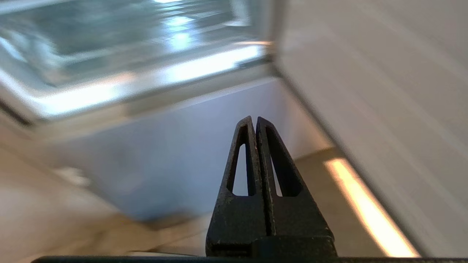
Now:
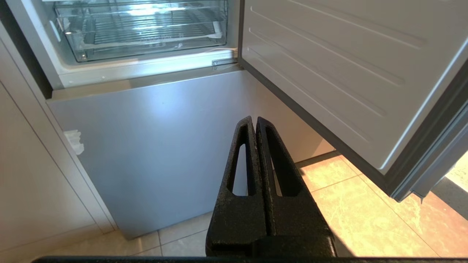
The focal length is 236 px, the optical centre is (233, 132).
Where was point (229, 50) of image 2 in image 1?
[258, 46]
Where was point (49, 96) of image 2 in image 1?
[32, 124]
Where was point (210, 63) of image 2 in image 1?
[232, 66]
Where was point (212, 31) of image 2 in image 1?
[236, 15]
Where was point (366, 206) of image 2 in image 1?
hidden
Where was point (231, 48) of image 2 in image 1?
[261, 41]
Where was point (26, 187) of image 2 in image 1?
[40, 202]
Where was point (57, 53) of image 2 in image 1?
[20, 82]
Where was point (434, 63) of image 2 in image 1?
out of view
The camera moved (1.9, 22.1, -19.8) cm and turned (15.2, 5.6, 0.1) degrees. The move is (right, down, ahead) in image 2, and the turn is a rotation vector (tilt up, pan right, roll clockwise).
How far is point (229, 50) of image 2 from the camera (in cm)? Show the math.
Match in image 1: (258, 46)
Lens distortion: small
Corrected for the turn = (258, 46) rotated by (-15.2, -5.6, -0.1) degrees = (234, 112)
Parallax in y = 112 - 50 = 62 px
Pixels from centre = 112 - 132 = -20 px
Depth = (focal length · move down - pixels from centre · move ahead) / parallax = (236 · 22.1 - (-20) · (-19.8)) / 62 = (5215.6 - 396) / 62 = 4819.6 / 62 = 77.7 cm
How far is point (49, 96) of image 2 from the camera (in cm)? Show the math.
Match in image 1: (32, 124)
Lens distortion: small
Corrected for the turn = (32, 124) rotated by (-15.2, -5.6, -0.1) degrees = (-18, 190)
Parallax in y = 190 - 96 = 94 px
Pixels from centre = 190 - 132 = 58 px
Depth = (focal length · move down - pixels from centre · move ahead) / parallax = (236 · 22.1 - 58 · (-19.8)) / 94 = (5215.6 - (-1148.4)) / 94 = 6364 / 94 = 67.7 cm
